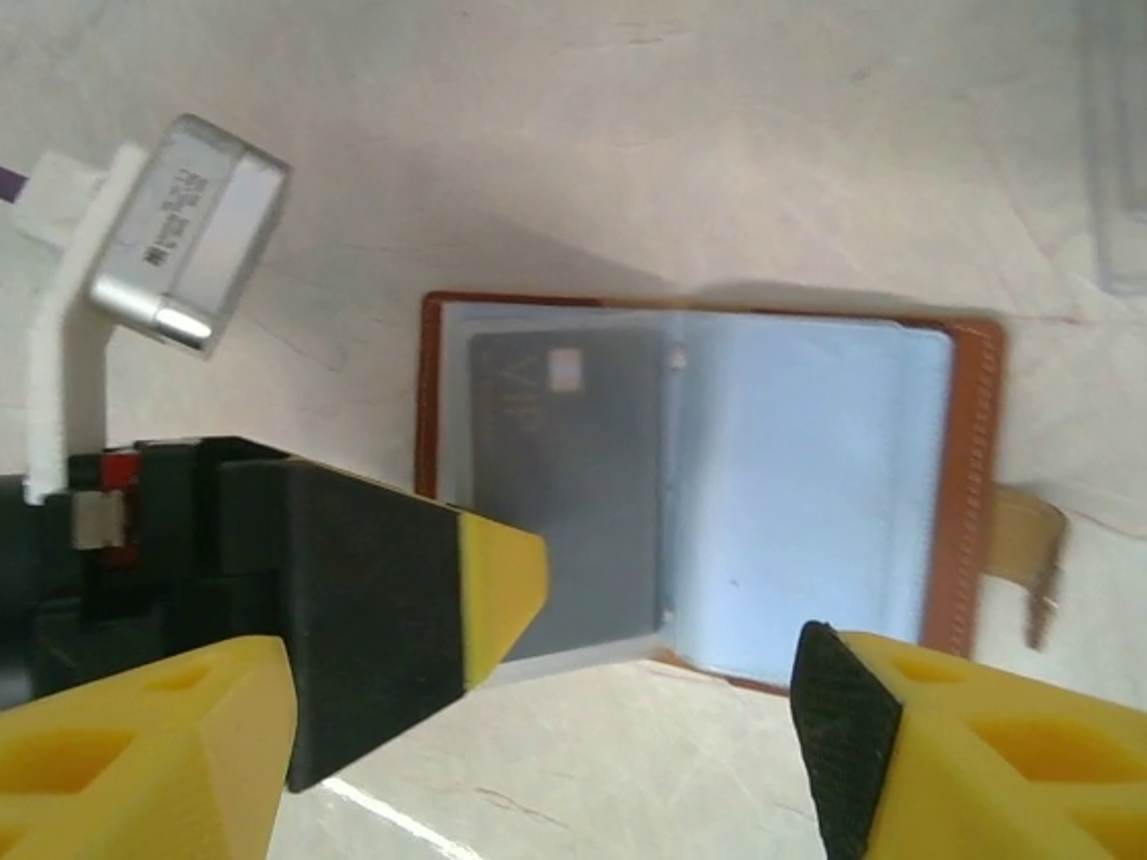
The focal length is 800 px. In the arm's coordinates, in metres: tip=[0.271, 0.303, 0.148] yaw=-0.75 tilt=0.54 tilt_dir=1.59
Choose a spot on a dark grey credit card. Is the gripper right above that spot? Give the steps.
Dark grey credit card: pixel (565, 400)
Where the gripper would land: (734, 470)
Gap right in the picture ≈ -0.047 m
Gap up in the picture ≈ 0.018 m
Picture right, in the arm's axes = (cos(yaw), sin(yaw)) = (cos(-0.75), sin(-0.75)) = (0.732, -0.682)
Picture up, in the arm's axes = (-sin(yaw), cos(yaw)) = (0.682, 0.732)
Move = gap right × picture right + gap up × picture up = -0.047 × (0.732, -0.682) + 0.018 × (0.682, 0.732) = (-0.022, 0.045) m
Target = tip + move = (0.271, 0.303) + (-0.022, 0.045) = (0.249, 0.348) m
Length of the move = √((-0.022)² + 0.045²) = 0.050 m
Lined up (within 0.02 m)? 0.050 ≥ 0.02, so no
